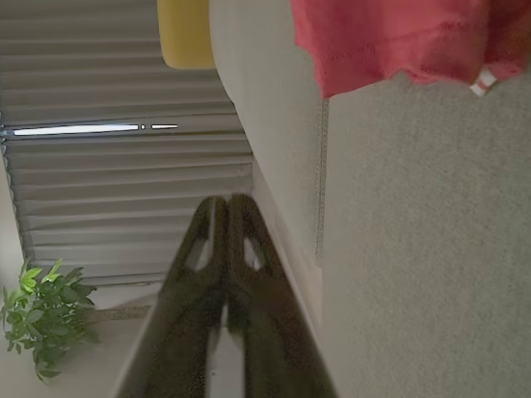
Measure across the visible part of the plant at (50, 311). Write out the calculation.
Actual size: about 69.1 cm
Opposite edges: (7, 347), (84, 284)
Size in the image = sqrt((84 - 7)^2 + (347 - 284)^2) = 99 px
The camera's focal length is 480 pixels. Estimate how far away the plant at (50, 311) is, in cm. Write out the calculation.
Depth = focal length * actual size / size in the image = 480 * 69.1 / 99 = 335.0 cm
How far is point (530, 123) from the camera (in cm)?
15.2
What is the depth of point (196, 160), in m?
3.94
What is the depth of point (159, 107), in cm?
376.5
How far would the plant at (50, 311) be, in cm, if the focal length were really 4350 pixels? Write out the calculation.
Depth = focal length * actual size / size in the image = 4350 * 69.1 / 99 = 3036.2 cm
